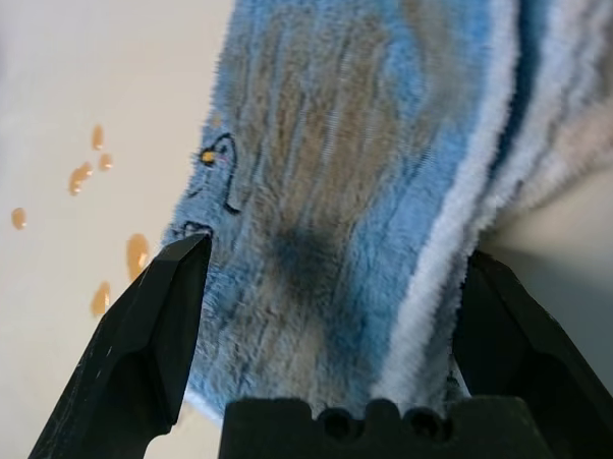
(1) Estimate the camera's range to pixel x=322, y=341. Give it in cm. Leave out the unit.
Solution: 12.6
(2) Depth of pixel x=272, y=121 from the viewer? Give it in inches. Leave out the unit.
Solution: 5.3
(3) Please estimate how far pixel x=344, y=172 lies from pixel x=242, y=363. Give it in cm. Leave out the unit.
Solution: 7.4
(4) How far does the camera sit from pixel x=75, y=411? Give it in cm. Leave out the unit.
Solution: 6.4
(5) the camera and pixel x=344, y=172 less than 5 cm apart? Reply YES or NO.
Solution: NO.
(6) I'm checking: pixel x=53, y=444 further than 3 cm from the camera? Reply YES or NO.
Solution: YES.
